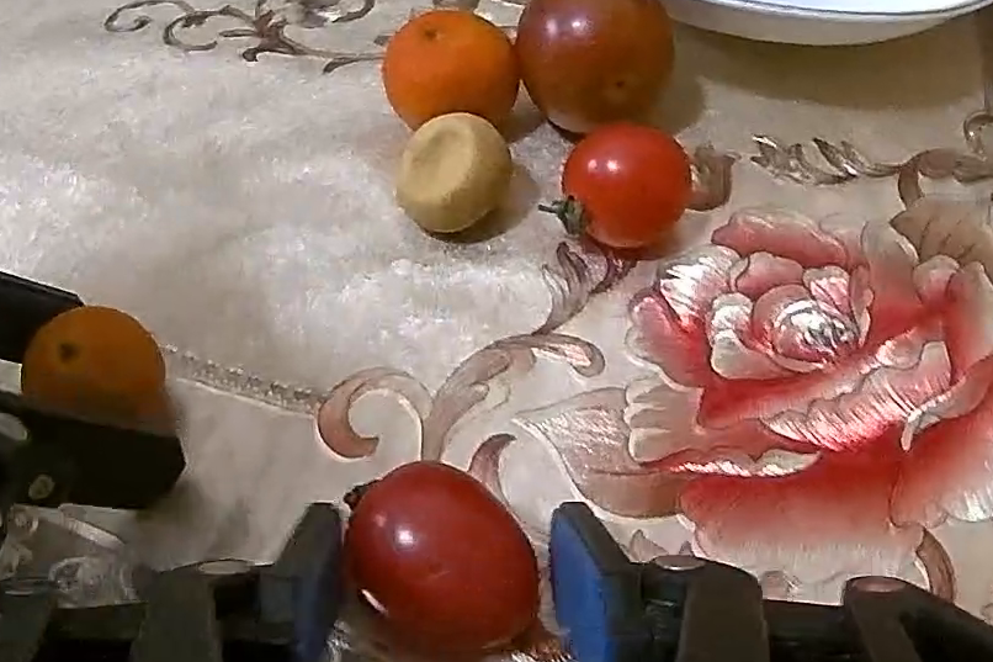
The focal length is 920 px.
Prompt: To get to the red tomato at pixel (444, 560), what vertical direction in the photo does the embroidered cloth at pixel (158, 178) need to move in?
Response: down

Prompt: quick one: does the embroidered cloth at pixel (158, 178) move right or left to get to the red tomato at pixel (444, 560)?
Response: right

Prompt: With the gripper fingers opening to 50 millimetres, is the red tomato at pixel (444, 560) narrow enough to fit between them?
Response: yes

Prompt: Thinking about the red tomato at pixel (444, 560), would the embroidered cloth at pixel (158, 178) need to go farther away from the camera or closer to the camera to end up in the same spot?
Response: closer

